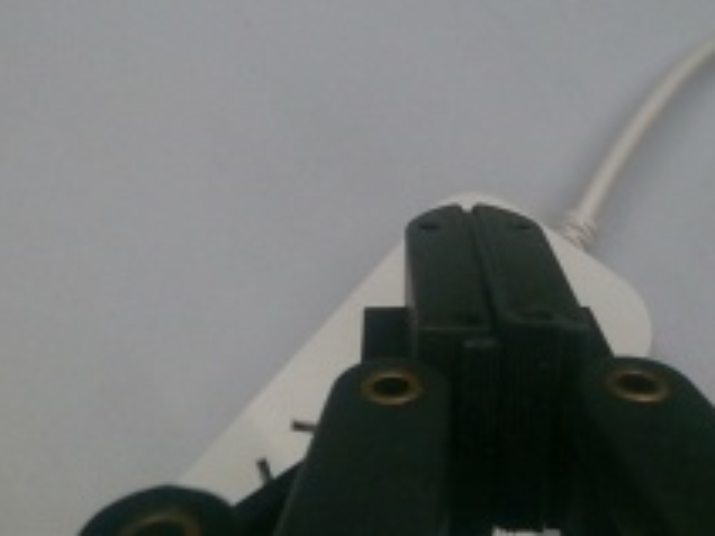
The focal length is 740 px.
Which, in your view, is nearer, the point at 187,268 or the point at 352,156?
the point at 187,268

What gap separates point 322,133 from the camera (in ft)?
0.815

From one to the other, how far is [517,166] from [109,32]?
0.154 metres

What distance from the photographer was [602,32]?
11.04 inches

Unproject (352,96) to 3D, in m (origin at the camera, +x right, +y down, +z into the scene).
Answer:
(-0.002, -0.061, 0.257)

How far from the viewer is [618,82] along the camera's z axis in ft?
0.881

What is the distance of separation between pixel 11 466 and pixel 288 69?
0.504ft

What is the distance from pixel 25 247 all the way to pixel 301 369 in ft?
0.332

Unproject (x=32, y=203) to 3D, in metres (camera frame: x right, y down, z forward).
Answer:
(-0.100, -0.020, 0.228)

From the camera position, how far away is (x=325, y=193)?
9.32 inches

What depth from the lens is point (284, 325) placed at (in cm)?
21.4

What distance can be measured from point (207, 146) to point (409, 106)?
0.234 ft

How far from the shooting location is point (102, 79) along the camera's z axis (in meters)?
0.254

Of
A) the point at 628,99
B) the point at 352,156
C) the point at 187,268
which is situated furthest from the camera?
the point at 628,99

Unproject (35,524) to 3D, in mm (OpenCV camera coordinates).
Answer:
(-78, 62, 186)

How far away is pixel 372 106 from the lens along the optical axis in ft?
0.837

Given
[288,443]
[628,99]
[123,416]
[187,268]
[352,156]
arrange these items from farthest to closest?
[628,99] → [352,156] → [187,268] → [123,416] → [288,443]

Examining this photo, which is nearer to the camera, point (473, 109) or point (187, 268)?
point (187, 268)

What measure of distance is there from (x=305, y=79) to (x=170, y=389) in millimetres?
119

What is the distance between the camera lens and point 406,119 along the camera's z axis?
0.831 ft

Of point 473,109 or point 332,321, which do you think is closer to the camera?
point 332,321

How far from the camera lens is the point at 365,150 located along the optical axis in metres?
0.246

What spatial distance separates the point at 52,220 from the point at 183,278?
0.150 ft
